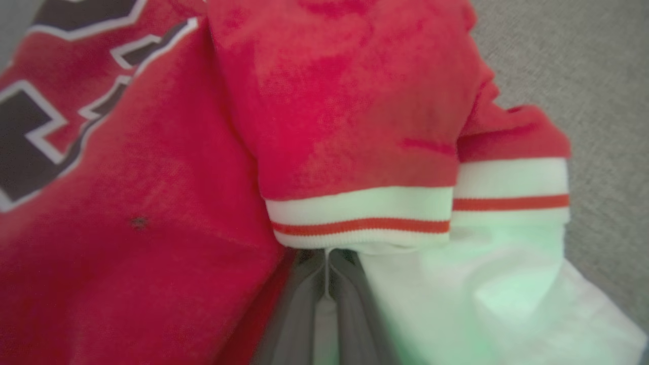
Along the camera's viewing axis, the surface at [597, 31] is 104 mm out.
The 3D distance between the surface at [587, 266] and the surface at [503, 26] comes to 102 mm.
Of the surface at [587, 266] and the surface at [519, 66], the camera is closer to the surface at [587, 266].
